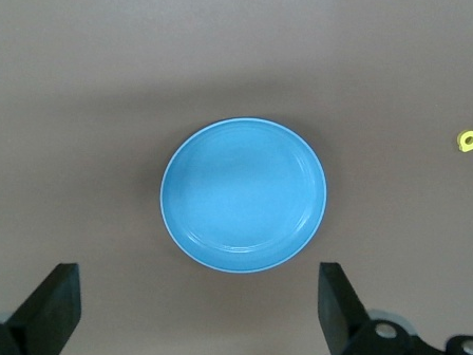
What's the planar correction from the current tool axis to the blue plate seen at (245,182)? right 0.034 m; down 0.047 m
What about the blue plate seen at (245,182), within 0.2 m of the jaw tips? no
